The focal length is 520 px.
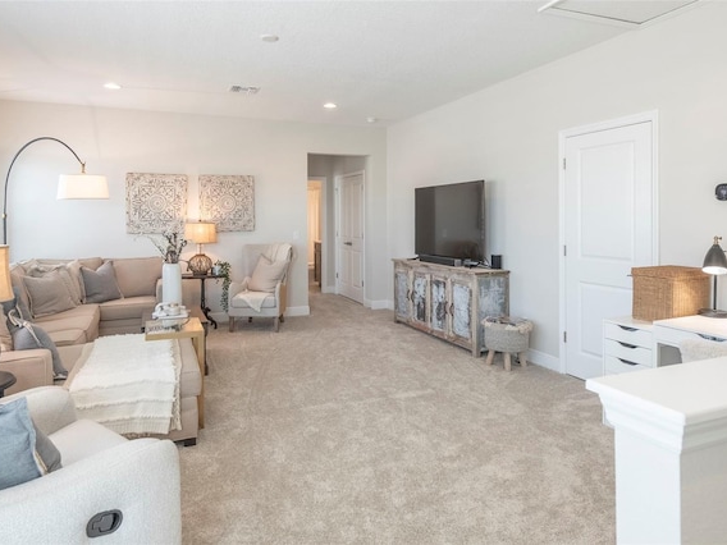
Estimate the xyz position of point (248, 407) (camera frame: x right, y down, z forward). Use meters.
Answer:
(-0.79, 0.93, 3.56)

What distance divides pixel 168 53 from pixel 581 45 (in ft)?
10.4

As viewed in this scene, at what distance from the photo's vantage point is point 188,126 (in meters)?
6.28

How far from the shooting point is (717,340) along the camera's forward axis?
262 centimetres

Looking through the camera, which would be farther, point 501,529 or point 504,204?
point 504,204

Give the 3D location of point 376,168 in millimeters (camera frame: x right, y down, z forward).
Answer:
(190, -1485, 7387)

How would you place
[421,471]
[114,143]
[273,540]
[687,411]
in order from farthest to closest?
[114,143], [421,471], [273,540], [687,411]

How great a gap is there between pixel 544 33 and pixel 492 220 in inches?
76.6

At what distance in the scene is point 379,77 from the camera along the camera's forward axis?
4.76 m

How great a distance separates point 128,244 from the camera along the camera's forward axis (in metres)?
6.09

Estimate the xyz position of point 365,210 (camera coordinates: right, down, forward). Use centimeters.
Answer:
(3, -92, 769)

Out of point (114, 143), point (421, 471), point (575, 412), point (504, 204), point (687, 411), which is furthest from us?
point (114, 143)

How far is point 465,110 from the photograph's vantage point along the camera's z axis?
5582 millimetres

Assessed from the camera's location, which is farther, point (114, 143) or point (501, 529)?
point (114, 143)

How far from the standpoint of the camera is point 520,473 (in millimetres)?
2608

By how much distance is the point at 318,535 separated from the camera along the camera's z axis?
6.87ft

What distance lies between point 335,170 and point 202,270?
360 cm

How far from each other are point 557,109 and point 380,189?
337 centimetres

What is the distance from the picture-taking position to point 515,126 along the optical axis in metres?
4.85

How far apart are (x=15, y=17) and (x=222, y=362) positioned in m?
2.99

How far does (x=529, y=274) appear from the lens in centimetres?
482

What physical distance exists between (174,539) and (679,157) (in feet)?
11.7

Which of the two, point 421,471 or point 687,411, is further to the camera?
point 421,471
